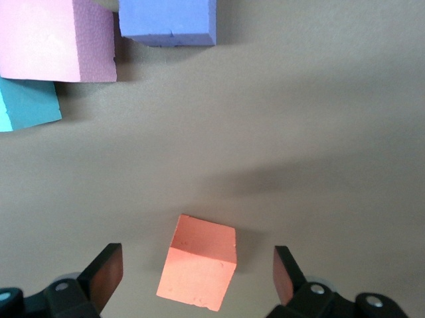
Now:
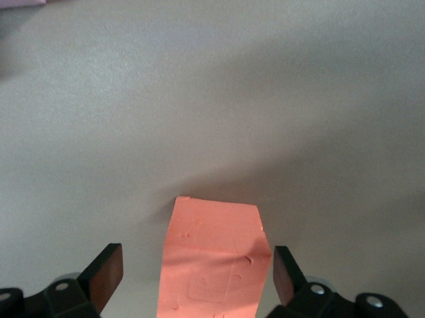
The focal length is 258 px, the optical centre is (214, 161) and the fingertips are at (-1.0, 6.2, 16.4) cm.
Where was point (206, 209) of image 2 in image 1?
[199, 225]
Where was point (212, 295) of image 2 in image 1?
[195, 285]
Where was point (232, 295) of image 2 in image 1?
[208, 286]
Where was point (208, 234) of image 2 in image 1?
[198, 244]
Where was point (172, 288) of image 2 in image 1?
[170, 277]
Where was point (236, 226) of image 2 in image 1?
[218, 241]
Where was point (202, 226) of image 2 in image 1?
[195, 238]
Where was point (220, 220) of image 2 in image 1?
[207, 235]
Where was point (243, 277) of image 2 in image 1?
[217, 275]
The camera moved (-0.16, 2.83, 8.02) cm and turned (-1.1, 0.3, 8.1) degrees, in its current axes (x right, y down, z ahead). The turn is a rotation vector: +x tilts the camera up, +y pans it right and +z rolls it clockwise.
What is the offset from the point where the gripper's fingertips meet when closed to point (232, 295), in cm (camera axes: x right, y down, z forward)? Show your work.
In image 1: (208, 286)
Lens distortion: small
Without the rotation = (208, 286) rotated by (1.1, -0.3, -8.1) degrees = (224, 280)
Shift in y = 280 - 295 = -15 px
Pixels from centre = 280 - 161 = 119 px
Depth = (focal length * move down - pixels from centre * move ahead) / shift = (258 * 2.83 - 119 * 8.02) / (-15) = (730.14 - 954.38) / (-15) = -224.24 / (-15) = 14.9 cm
Right of the camera = (x - centre x) * depth / focal length = (232 - 214) * 14.9 / 258 = 1.0 cm
Down from the camera = (y - centre y) * depth / focal length = (295 - 161) * 14.9 / 258 = 7.7 cm
Offset = (right, down, depth) - fingertips = (1.0, 7.7, 14.9) - (-1.0, 6.2, 16.4) = (2.0, 1.5, -1.5) cm
Would closing now pinch that exact spot? maybe
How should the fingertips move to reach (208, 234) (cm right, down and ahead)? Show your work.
In image 1: (198, 244)
Lens distortion: small
Without the rotation = (198, 244) rotated by (1.1, -0.3, -8.1) degrees = (208, 240)
Shift in y = 240 - 234 = 6 px, too small to triangulate
Depth ~ 15.4 cm
Right of the camera = (x - centre x) * depth / focal length = (208 - 214) * 15.4 / 258 = -0.4 cm
Down from the camera = (y - centre y) * depth / focal length = (234 - 161) * 15.4 / 258 = 4.4 cm
Offset = (right, down, depth) - fingertips = (-0.4, 4.4, 15.4) - (-1.0, 6.2, 16.4) = (0.6, -1.8, -1.0) cm
Would closing now pinch that exact spot? no
